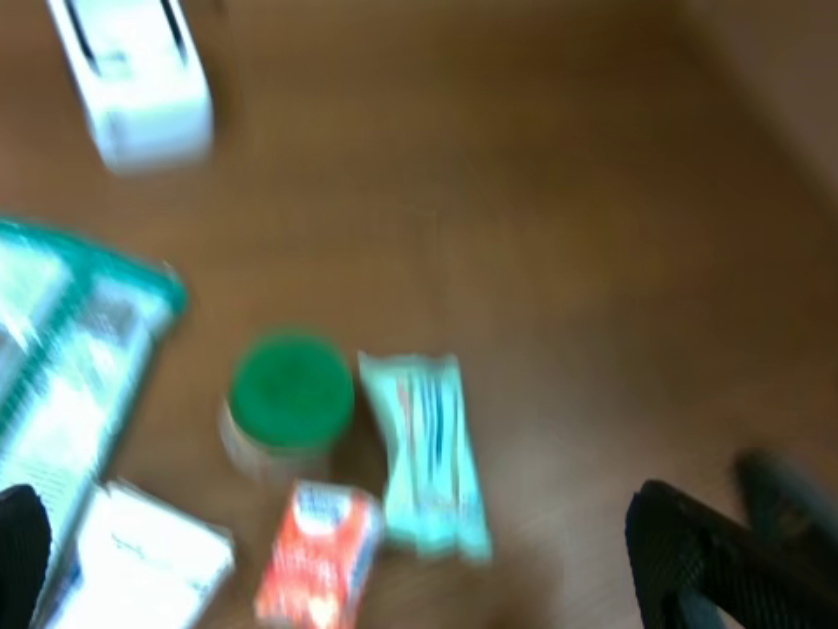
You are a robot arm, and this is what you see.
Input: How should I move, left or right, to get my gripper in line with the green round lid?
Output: left
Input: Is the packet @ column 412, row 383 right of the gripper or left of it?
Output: right
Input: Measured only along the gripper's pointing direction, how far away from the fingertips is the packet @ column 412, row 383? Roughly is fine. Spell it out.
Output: two hundred forty-three millimetres
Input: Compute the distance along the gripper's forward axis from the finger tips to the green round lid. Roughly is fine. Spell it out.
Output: one hundred seventy-eight millimetres
